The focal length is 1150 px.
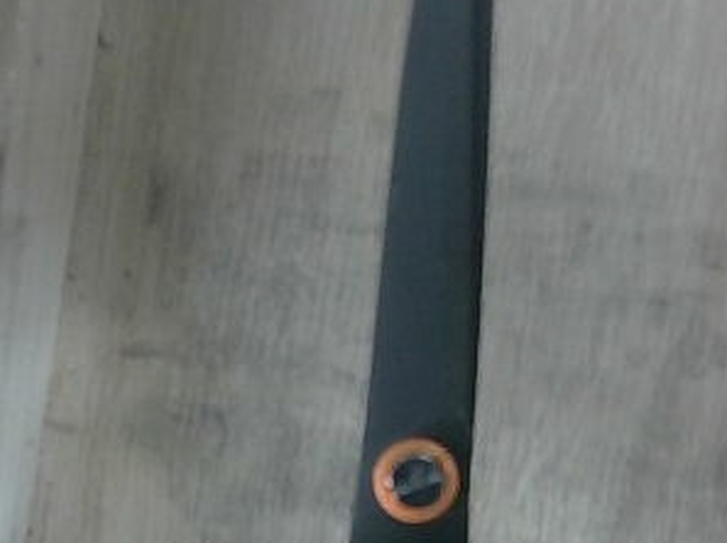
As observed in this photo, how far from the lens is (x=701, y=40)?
212 millimetres

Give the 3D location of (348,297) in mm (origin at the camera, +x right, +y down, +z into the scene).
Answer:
(-3, 5, 217)

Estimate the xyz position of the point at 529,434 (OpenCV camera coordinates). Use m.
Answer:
(0.031, 0.031, 0.214)

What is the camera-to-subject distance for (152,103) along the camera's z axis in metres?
0.221

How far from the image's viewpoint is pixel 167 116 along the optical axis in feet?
0.724

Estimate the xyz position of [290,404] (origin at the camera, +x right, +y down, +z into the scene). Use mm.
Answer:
(-14, 26, 218)

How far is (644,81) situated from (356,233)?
0.194 feet

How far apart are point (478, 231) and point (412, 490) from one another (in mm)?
33

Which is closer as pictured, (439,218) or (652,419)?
(439,218)

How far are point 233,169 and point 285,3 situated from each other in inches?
1.27

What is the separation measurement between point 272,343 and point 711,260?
0.083 m

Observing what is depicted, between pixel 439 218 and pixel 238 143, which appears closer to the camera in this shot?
pixel 439 218

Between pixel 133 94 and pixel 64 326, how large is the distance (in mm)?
47

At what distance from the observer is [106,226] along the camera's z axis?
8.74 inches

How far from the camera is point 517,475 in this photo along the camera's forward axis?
0.214 meters

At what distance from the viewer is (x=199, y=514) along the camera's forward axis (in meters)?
0.220

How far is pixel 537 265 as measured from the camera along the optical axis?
0.703 ft

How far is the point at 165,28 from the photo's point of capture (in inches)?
8.69

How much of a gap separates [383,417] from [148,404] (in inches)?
3.60

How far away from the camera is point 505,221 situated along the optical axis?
215 millimetres

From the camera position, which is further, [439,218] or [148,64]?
[148,64]
